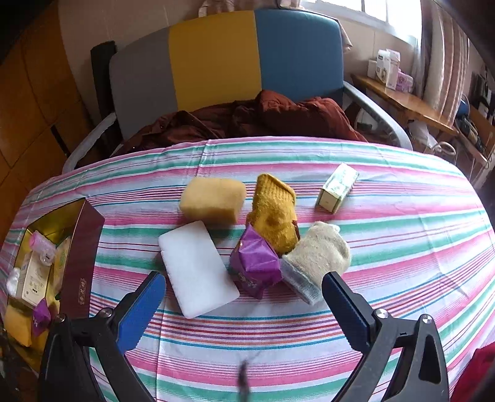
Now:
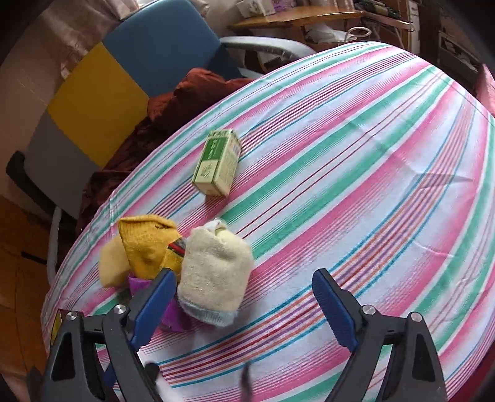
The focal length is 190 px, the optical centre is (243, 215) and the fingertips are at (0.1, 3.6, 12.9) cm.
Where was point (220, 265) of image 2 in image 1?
[338, 257]
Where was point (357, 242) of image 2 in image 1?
[398, 290]
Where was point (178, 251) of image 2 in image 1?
[296, 230]
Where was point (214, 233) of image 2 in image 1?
[338, 234]
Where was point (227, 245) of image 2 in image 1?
[347, 246]
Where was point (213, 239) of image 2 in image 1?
[340, 237]
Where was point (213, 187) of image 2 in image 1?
[334, 203]
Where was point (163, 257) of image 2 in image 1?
[286, 227]
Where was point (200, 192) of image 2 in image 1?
[317, 198]
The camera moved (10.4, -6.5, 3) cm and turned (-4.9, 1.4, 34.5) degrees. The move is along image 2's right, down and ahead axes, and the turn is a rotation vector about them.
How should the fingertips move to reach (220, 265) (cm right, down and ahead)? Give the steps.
In image 1: (338, 257)
Lens distortion: too large to triangulate
Estimated depth ≈ 13.2 cm
Right of the camera = (x − centre x) × depth ÷ focal length = (220 − 243) × 13.2 ÷ 190 = -1.6 cm
Down from the camera = (y − centre y) × depth ÷ focal length = (265 − 215) × 13.2 ÷ 190 = 3.5 cm
Offset = (right, down, depth) − fingertips = (-1.6, 3.5, 13.2) − (0.1, 3.6, 12.9) = (-1.7, -0.1, 0.3) cm
Between the fingers? yes
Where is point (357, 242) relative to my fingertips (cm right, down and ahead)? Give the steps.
In image 1: (398, 290)
Lens distortion: too large to triangulate
Estimated depth ≈ 13.6 cm
Right of the camera ≈ 9.4 cm
Down from the camera ≈ 2.2 cm
Offset = (right, down, depth) − fingertips = (9.4, 2.2, 13.6) − (0.1, 3.6, 12.9) = (9.3, -1.4, 0.7) cm
Between the fingers? no
